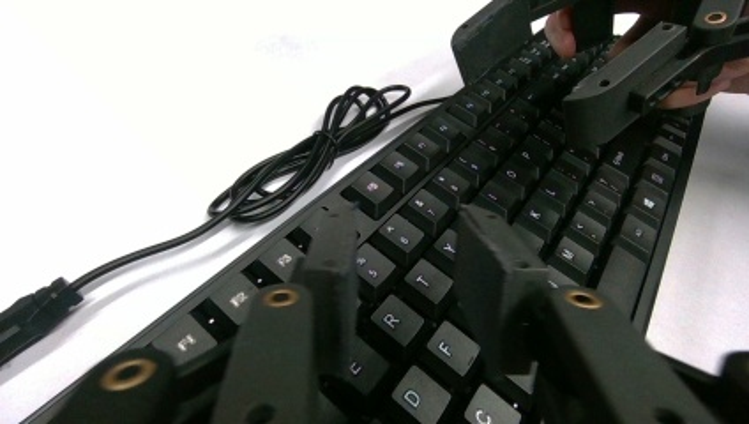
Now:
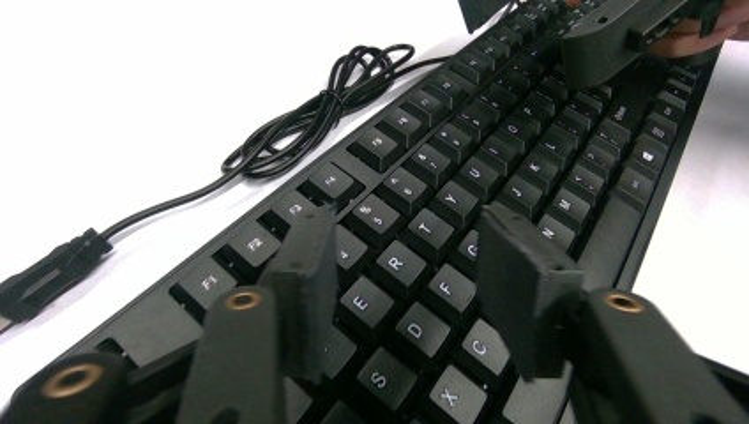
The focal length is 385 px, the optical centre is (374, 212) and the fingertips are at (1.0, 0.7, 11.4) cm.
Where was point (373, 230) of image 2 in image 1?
[368, 283]
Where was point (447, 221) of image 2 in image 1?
[446, 273]
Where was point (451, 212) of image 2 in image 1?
[449, 262]
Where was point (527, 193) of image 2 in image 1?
[528, 242]
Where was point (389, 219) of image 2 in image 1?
[385, 272]
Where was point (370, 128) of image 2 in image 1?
[364, 172]
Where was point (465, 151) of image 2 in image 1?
[463, 196]
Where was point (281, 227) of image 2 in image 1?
[269, 277]
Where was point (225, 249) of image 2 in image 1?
[206, 303]
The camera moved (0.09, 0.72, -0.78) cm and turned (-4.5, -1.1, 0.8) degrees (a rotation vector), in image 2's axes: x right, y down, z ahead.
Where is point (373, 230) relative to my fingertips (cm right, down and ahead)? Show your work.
In image 1: (368, 283)
Lens distortion: small
With the camera's turn undone = (368, 283) rotated by (4.5, 1.1, -0.8) degrees = (376, 252)
Shift in y = 252 - 230 = 22 px
Pixels from centre = 252 - 212 = 40 px
Depth = (focal length * move down - pixels from centre * move ahead) / shift = (385 * 0.72 - 40 * (-0.78)) / 22 = (277.2 - (-31.2)) / 22 = 308.4 / 22 = 14.0 cm
Right of the camera = (x - centre x) * depth / focal length = (373 - 374) * 14.0 / 385 = 0.0 cm
Down from the camera = (y - centre y) * depth / focal length = (230 - 212) * 14.0 / 385 = 0.7 cm
Offset = (right, down, depth) - fingertips = (0.0, 0.7, 14.0) - (1.0, 0.7, 11.4) = (-1.0, 0.0, 2.6) cm
If I closed now, would that point be between the fingertips? no
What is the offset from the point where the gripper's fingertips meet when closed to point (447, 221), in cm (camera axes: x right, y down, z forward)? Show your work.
In image 1: (446, 273)
Lens distortion: small
With the camera's turn undone = (446, 273) rotated by (4.5, 1.1, -0.8) degrees = (454, 241)
Shift in y = 241 - 221 = 20 px
Pixels from centre = 241 - 212 = 29 px
Depth = (focal length * move down - pixels from centre * move ahead) / shift = (385 * 0.72 - 29 * (-0.78)) / 20 = (277.2 - (-22.62)) / 20 = 299.82 / 20 = 15.0 cm
Right of the camera = (x - centre x) * depth / focal length = (447 - 374) * 15.0 / 385 = 2.8 cm
Down from the camera = (y - centre y) * depth / focal length = (221 - 212) * 15.0 / 385 = 0.4 cm
Offset = (right, down, depth) - fingertips = (2.8, 0.4, 15.0) - (1.0, 0.7, 11.4) = (1.8, -0.3, 3.6) cm
If I closed now, would that point be between the fingertips? no
